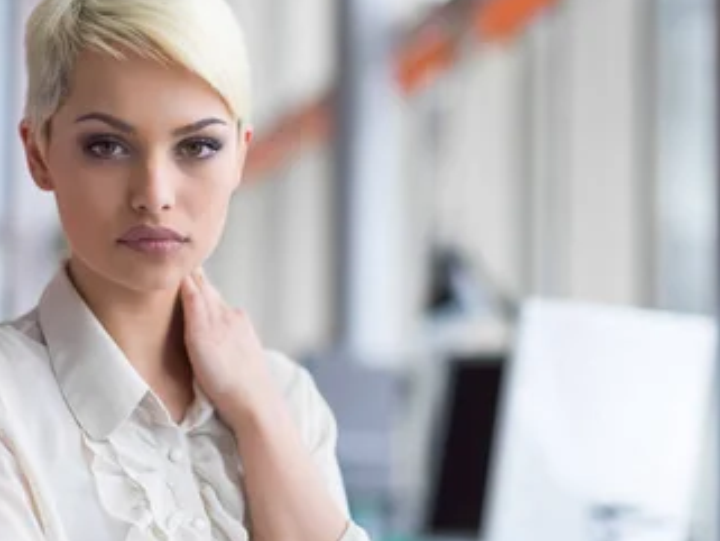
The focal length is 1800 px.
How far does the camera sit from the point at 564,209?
480cm

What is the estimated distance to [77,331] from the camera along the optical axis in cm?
157

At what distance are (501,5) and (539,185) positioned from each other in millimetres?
608

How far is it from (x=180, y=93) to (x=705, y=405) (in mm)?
1424

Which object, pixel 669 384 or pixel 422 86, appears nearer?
pixel 669 384

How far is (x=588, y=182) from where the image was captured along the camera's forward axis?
467 cm

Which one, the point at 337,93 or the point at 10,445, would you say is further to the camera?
the point at 337,93

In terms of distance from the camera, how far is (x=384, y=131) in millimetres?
6319

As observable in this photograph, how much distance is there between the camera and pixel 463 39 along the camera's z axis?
18.9 feet

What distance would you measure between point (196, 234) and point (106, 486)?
0.75 ft

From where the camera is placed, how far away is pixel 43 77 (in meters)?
1.55

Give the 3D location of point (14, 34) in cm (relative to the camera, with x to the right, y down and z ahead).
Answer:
(-221, -151, 1147)

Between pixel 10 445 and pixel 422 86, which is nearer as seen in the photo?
pixel 10 445

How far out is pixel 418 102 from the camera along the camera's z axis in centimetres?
643

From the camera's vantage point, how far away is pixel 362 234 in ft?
20.8

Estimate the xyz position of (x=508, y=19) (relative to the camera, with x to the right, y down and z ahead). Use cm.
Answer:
(44, -75, 538)

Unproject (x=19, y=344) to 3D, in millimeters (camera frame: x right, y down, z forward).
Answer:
(-296, 64, 1551)

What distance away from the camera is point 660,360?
2.68 m

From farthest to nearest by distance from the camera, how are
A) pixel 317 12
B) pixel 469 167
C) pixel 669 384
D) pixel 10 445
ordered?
pixel 317 12
pixel 469 167
pixel 669 384
pixel 10 445

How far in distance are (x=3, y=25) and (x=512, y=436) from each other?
31.0ft

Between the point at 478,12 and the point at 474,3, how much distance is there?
32 millimetres

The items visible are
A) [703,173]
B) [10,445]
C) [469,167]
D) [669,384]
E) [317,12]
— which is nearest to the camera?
[10,445]

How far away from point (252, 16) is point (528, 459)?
6655 millimetres
